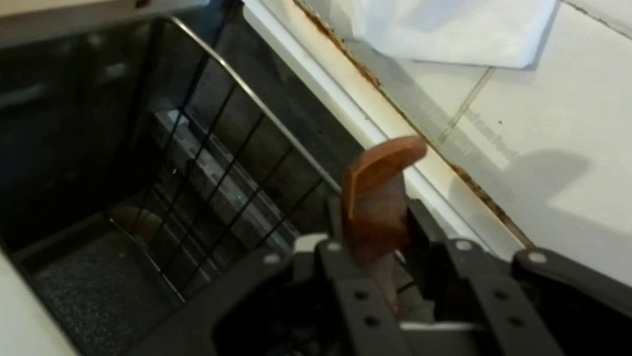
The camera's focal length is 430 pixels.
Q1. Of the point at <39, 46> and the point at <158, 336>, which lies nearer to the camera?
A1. The point at <158, 336>

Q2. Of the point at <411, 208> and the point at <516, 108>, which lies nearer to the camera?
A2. The point at <411, 208>

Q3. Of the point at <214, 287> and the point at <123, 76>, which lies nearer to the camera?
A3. The point at <214, 287>

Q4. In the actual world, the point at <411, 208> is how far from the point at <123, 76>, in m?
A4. 0.16m

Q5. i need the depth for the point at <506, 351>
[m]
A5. 0.08m

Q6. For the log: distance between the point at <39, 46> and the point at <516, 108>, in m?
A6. 0.21m

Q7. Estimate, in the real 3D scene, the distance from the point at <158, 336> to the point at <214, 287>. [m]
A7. 0.02m

